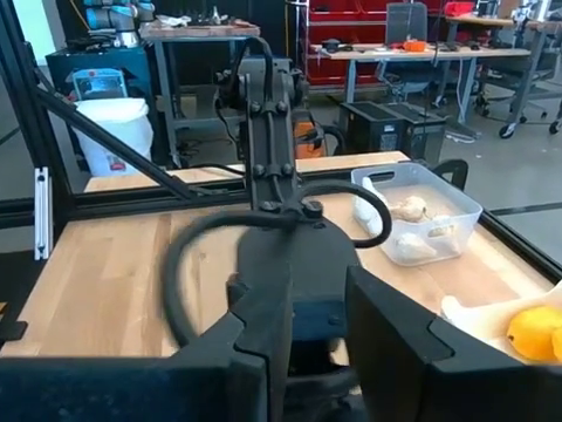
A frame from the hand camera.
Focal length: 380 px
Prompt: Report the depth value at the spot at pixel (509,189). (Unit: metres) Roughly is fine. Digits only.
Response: 2.62

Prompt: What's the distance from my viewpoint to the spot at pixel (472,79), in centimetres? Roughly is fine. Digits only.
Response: 355

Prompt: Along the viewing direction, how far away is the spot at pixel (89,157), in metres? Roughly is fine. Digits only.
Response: 2.28

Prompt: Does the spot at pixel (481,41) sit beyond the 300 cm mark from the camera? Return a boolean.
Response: True

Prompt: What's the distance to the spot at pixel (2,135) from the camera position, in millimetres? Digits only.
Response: 3574

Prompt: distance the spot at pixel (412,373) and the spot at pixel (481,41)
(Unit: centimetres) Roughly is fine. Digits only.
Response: 435

